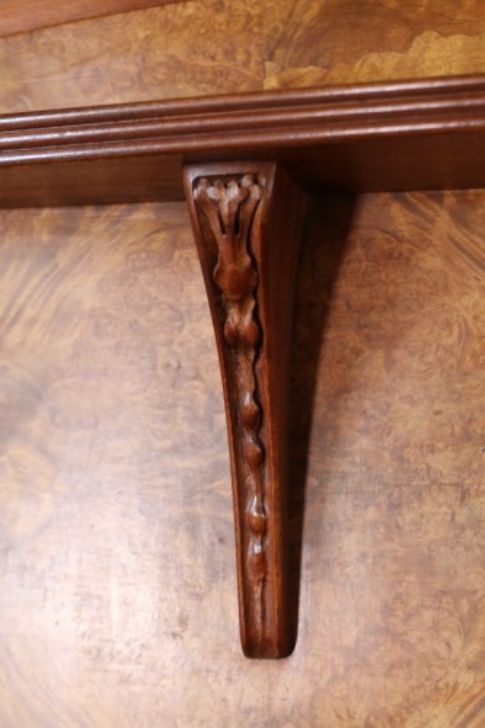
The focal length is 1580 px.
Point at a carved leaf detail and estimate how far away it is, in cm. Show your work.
Location: (242, 345)
Opposite edges: (229, 179), (264, 625)
Span in pixels = sqrt((264 - 229)**2 + (625 - 179)**2) = 447 px
Real span ~ 17.0 cm
Depth = focal length * real span / span in pixels = 1580 * 17.0 / 447 = 60.1 cm
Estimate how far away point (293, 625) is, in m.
0.647
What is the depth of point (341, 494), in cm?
64.7
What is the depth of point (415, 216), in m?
0.641
